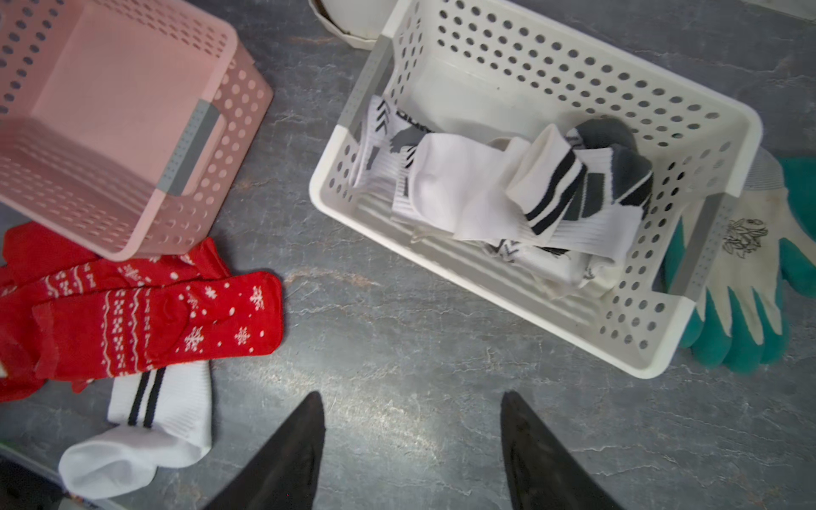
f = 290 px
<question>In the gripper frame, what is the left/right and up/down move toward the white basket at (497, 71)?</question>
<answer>0.086 m right, 0.108 m up</answer>
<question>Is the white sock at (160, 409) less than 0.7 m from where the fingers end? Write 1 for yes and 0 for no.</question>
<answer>1</answer>
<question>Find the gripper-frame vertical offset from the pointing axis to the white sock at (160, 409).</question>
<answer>0.182 m down</answer>
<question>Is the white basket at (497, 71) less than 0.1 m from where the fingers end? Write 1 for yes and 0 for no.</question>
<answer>0</answer>
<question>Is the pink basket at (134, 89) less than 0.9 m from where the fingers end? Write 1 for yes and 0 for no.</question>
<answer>1</answer>
